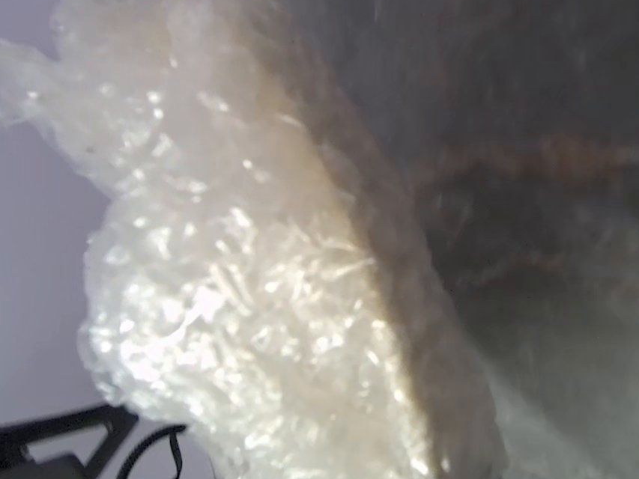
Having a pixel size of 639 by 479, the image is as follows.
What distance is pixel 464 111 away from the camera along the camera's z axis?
5.72 inches

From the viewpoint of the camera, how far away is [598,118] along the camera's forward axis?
0.11 metres

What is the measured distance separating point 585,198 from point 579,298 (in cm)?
2.8

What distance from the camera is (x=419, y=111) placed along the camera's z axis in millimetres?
163

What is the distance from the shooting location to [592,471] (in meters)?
0.14

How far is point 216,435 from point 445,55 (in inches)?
4.36

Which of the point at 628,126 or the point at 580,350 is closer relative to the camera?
the point at 628,126

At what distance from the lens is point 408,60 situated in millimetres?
161

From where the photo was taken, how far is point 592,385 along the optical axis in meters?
0.13

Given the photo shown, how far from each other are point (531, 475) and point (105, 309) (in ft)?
0.47

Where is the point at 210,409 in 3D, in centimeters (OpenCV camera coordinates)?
(-1.9, 3.0, 10.4)

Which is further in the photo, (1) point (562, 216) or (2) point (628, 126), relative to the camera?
(1) point (562, 216)

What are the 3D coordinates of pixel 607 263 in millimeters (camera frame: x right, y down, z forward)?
(74, 6, 117)

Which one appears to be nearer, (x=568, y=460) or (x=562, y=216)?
(x=562, y=216)

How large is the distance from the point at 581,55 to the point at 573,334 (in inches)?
2.86

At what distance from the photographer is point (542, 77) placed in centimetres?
11.8

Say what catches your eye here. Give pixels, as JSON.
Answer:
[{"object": "bubble wrap", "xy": [253, 278]}]

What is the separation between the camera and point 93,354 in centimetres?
11.7
